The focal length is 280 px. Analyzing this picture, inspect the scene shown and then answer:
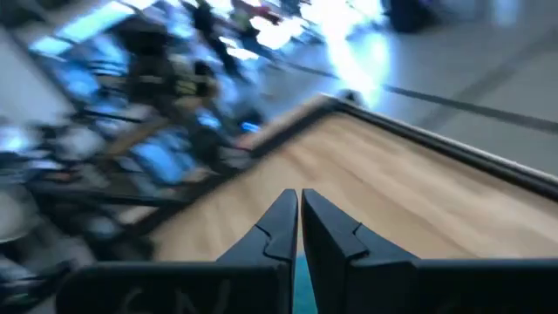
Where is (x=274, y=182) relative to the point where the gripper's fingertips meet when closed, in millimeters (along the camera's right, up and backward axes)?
(-22, -37, -527)

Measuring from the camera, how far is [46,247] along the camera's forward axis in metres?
0.610

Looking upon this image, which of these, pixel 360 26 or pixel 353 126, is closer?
pixel 353 126

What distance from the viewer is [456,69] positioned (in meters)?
2.357

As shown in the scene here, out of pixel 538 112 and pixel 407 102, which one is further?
pixel 407 102

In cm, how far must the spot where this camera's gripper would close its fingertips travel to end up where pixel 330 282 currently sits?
3.9

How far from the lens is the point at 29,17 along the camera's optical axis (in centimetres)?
284.1

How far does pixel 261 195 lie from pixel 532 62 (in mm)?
2473

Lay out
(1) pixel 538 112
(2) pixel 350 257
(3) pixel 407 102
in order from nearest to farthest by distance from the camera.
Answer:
(2) pixel 350 257, (1) pixel 538 112, (3) pixel 407 102

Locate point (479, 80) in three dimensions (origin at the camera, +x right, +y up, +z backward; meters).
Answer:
(1.520, 0.586, -2.125)

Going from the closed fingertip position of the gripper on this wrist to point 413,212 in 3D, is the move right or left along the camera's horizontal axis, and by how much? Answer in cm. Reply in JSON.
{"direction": "right", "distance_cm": 19.7}

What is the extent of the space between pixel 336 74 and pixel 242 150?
8.582 ft

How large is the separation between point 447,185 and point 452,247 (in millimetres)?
113

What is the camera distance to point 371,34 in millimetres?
3626

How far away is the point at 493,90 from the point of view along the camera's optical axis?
1.980m

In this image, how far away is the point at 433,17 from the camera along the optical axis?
131.17 inches

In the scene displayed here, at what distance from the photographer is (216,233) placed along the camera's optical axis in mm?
586

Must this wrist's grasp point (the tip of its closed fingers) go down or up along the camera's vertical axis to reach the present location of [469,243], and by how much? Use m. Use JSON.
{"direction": "down", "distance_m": 0.094}

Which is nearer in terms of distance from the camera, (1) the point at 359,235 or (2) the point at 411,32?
(1) the point at 359,235

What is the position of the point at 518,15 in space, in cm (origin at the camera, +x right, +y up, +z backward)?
(221.8, 132.4, -260.7)

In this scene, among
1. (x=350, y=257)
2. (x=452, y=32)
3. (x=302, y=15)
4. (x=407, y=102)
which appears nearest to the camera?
(x=350, y=257)

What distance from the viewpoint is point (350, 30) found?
386.3cm

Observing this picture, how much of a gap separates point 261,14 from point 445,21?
210.9cm

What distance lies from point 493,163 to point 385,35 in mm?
3606

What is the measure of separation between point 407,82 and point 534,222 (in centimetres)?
243.1

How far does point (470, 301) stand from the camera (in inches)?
1.40

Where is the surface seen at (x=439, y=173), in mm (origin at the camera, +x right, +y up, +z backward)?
(269, -25, -472)
